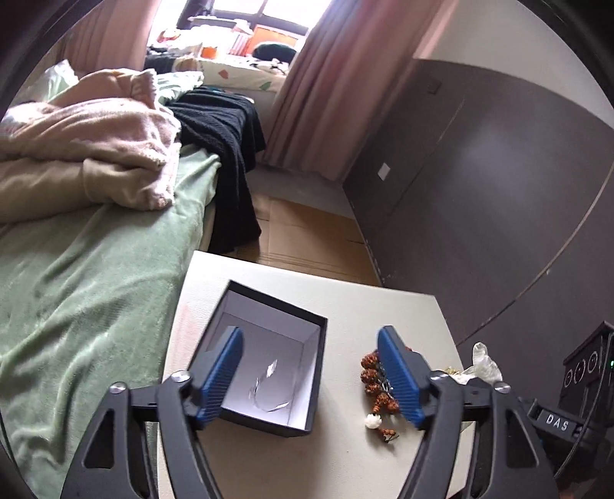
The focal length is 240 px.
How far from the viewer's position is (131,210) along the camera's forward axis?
27.7 centimetres

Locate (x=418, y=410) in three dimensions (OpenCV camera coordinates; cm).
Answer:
(3.8, 5.0, 6.5)

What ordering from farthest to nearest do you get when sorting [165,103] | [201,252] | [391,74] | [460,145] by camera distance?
[391,74] → [460,145] → [165,103] → [201,252]

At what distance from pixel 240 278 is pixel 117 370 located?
18.5 cm

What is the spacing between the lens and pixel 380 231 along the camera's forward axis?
3.905 ft

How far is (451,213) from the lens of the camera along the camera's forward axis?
768 mm

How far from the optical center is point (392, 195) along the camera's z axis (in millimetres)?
1140

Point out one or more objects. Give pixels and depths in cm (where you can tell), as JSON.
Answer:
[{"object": "pouch", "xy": [484, 364], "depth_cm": 15.0}, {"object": "black box", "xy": [315, 368], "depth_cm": 19.0}, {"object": "black garment", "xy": [226, 130], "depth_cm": 54.3}, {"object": "brown bead bracelet", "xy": [374, 377]}, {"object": "small white bead", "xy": [372, 421], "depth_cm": 20.7}, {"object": "white table", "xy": [383, 307], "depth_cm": 35.2}]

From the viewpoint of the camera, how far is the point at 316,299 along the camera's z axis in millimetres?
313

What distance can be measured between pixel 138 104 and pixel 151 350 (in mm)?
464

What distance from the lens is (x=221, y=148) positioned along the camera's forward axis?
1.671ft

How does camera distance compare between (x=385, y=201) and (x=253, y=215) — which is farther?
(x=385, y=201)

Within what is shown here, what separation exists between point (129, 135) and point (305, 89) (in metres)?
1.188

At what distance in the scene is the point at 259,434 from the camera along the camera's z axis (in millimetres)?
173

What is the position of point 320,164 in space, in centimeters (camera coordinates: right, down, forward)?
(7.8, -70.5, 152.4)

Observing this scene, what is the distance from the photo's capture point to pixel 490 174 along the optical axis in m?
0.601

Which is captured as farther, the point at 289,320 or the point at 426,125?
the point at 426,125

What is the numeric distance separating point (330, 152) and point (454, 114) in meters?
0.874
